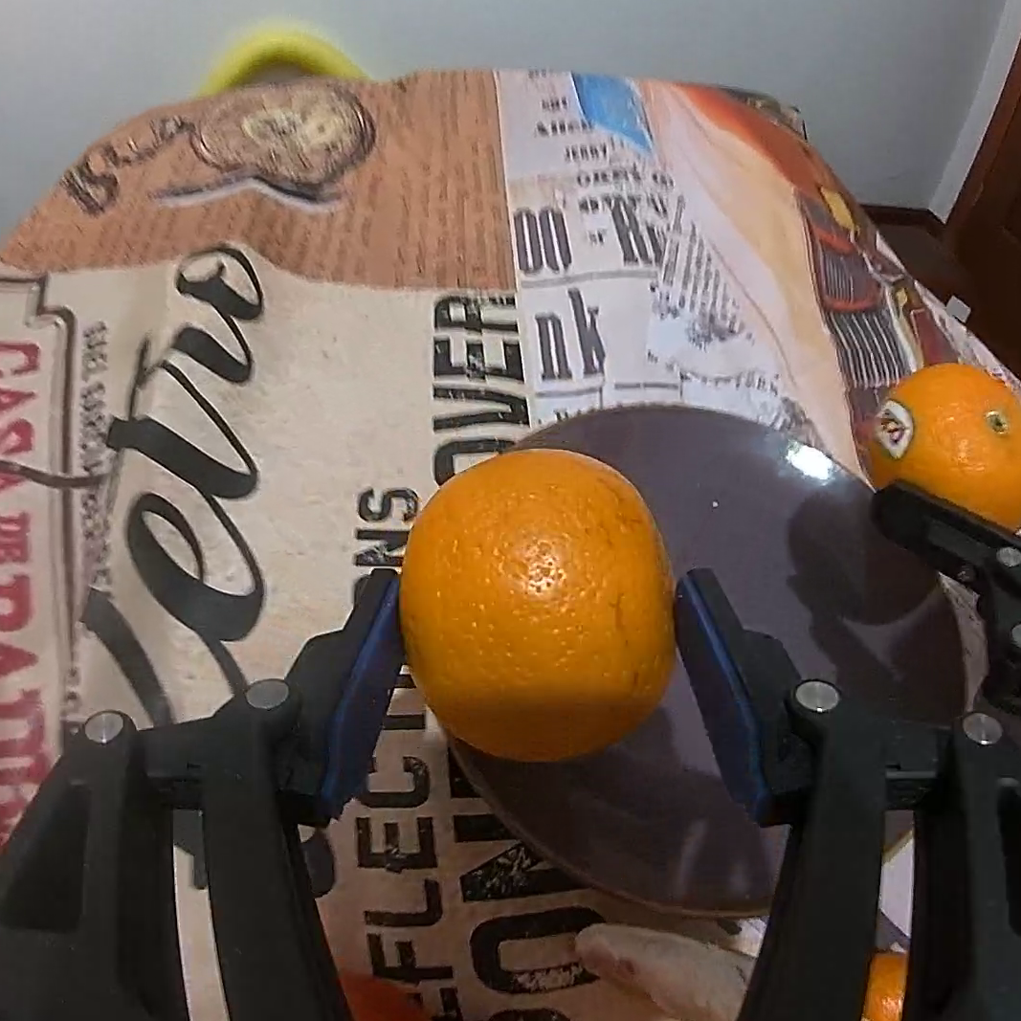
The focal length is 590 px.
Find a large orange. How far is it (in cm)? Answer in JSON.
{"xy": [536, 575], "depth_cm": 9.9}
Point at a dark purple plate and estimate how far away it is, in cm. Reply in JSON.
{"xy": [642, 821], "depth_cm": 13.2}
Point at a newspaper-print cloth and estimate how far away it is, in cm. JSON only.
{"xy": [143, 467], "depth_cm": 17.5}
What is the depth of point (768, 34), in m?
1.099
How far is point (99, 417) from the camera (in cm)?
20.1
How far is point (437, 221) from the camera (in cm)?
32.2
